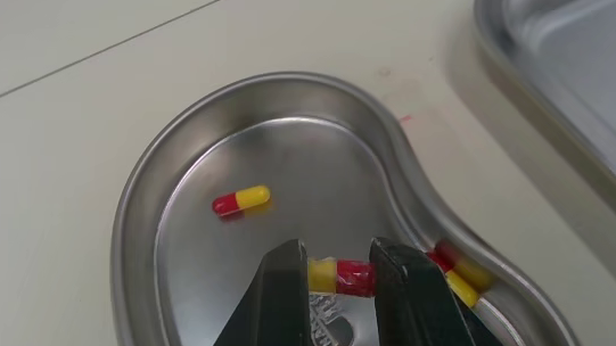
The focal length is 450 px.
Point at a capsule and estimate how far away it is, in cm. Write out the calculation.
Pixel: (243, 199)
Edge pixels: (213, 209), (269, 191)
Size in pixels = sqrt((269 - 213)^2 + (209 - 191)^2) = 59 px
Actual size: about 2.3 cm
Distance from the camera = focal length * actual size / size in pixels = 450 * 2.3 / 59 = 17.5 cm
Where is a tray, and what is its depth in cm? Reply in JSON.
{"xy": [305, 136], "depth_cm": 18.1}
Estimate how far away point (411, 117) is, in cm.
18.8
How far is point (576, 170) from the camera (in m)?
0.163
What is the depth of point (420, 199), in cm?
14.7
